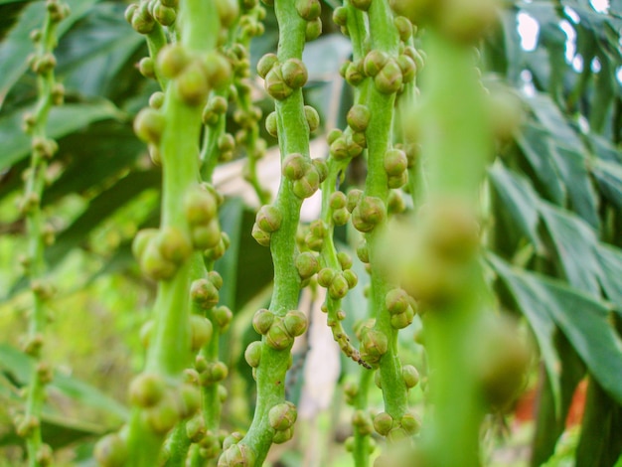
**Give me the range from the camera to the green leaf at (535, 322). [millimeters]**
About 430 millimeters.

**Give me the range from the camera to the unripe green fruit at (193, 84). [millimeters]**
About 191 millimeters.

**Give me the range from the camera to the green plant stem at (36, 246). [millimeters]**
About 384 millimeters.

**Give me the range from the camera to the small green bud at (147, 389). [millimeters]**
About 187 millimeters.

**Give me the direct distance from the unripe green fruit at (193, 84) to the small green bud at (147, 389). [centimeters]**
About 5.7 centimeters.

